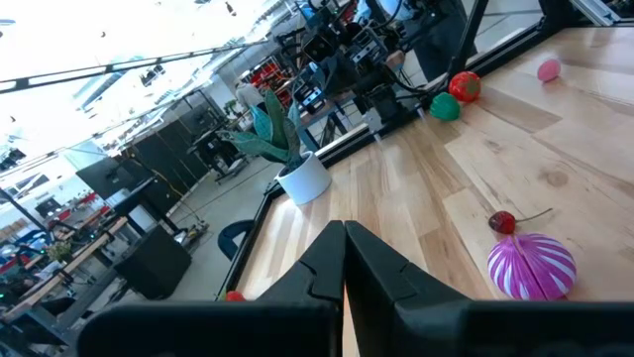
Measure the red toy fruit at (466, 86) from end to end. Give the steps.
True size ≈ 5.4 cm
Opposite edges: (449, 86), (480, 86)
Size in the image = 480 - 449 = 31 px
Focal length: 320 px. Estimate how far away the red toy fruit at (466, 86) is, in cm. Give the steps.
Depth = focal length * true size / size in the image = 320 * 5.4 / 31 = 55.7 cm
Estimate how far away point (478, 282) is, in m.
0.28
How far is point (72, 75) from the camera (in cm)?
392.7
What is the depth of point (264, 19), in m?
4.85
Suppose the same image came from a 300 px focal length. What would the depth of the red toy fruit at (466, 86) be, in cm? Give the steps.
Depth = focal length * true size / size in the image = 300 * 5.4 / 31 = 52.3 cm
